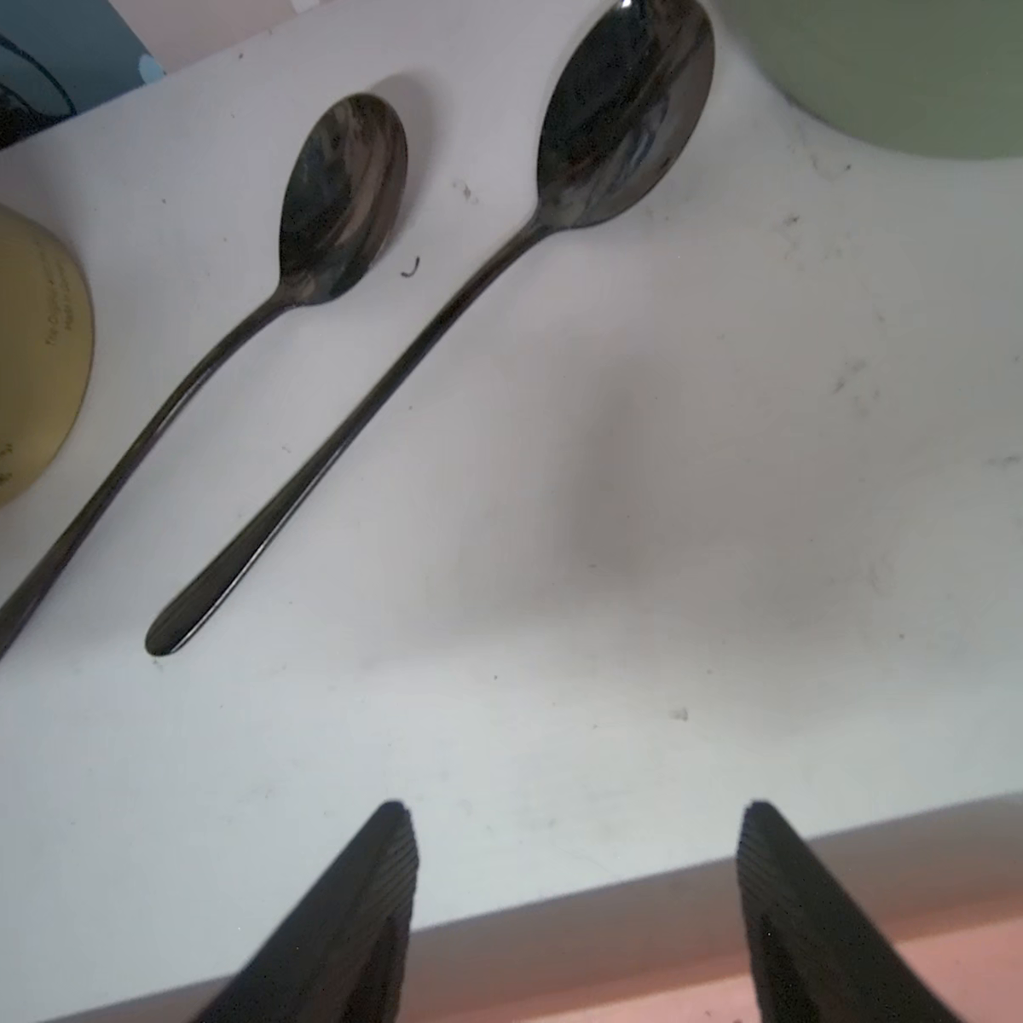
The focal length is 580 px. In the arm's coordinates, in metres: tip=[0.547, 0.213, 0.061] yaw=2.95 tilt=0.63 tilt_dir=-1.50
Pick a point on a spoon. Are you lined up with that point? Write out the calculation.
Spoon: pixel (342, 200)
Where the gripper would land if lowered vertically: (610, 758)
Error right in the image ~ -0.072 m
Error up in the image ~ 0.136 m
Image right, in the arm's axes = (cos(yaw), sin(yaw)) = (cos(2.95), sin(2.95)) = (-0.982, 0.190)
Image up, in the arm's axes = (-sin(yaw), cos(yaw)) = (-0.190, -0.982)
Move = error right * image right + error up * image up = -0.072 * (-0.982, 0.190) + 0.136 * (-0.190, -0.982) = (0.045, -0.147) m
Goal = tip + move = (0.547, 0.213) + (0.045, -0.147) = (0.592, 0.066) m
Length of the move = sqrt(0.045**2 + (-0.147)**2) = 0.154 m
Lined up (within 0.02 m)? 0.154 >= 0.02, so no
